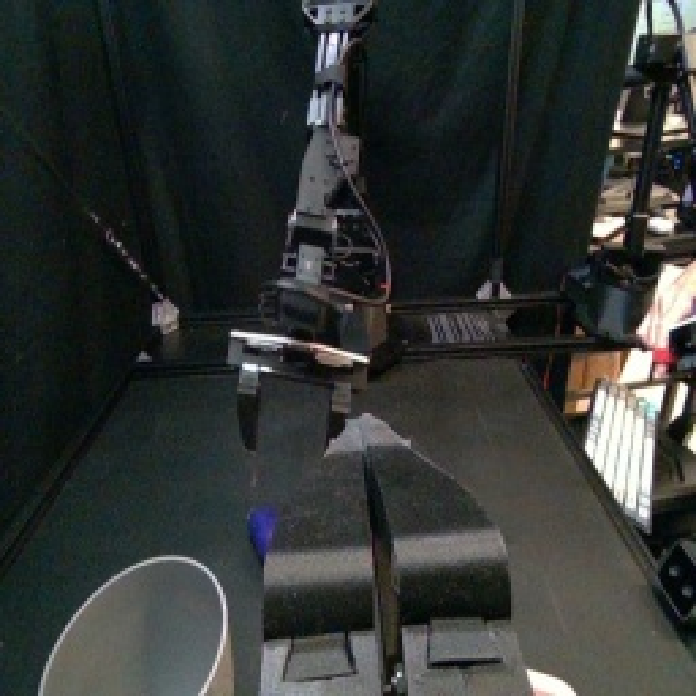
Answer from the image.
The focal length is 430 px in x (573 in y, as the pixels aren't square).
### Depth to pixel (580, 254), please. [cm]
96.1

